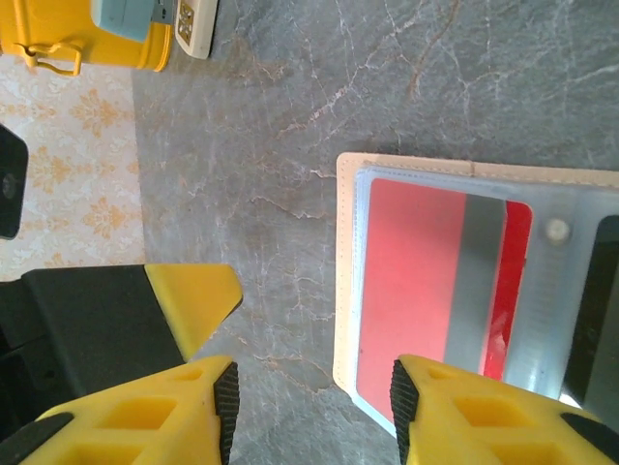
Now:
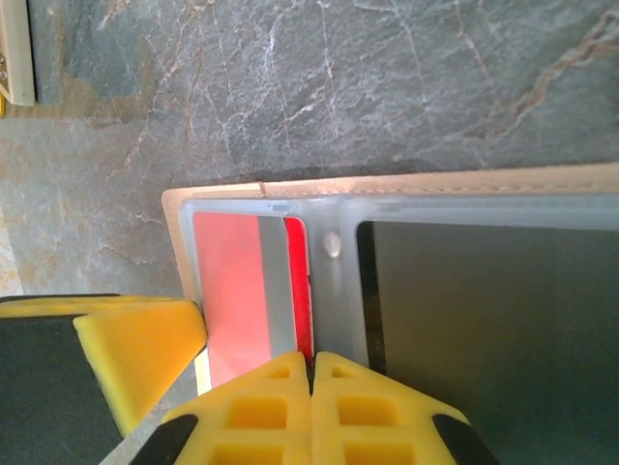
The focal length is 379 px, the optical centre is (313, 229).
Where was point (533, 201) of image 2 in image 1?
out of view
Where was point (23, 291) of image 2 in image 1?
[144, 231]
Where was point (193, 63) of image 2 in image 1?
[440, 18]
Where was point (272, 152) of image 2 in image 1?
[534, 115]
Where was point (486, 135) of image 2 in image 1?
out of view
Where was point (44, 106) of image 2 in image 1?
[217, 59]
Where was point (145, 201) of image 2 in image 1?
[328, 156]
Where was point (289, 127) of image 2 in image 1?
[571, 89]
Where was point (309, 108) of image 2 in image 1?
[613, 68]
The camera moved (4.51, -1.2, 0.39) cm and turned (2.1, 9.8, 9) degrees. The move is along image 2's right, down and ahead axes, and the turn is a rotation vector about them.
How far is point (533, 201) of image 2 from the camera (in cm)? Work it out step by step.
Same point in image 1: out of view, so can't triangulate
Depth by eye ≈ 6.0 cm
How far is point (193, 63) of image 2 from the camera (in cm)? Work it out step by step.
Same point in image 1: (440, 18)
Lens distortion: small
With the camera's turn undone = (440, 18) rotated by (-2.1, -9.8, -9) degrees = (339, 31)
Disparity in x = 339 - 193 = 146 px
Pixels from centre = 339 - 313 = 26 px
Depth = (focal length · move right - pixels from centre · move ahead) / disparity = (379 · 4.51 - 26 · 0.39) / 146 = (1709.29 - 10.14) / 146 = 1699.15 / 146 = 11.6 cm
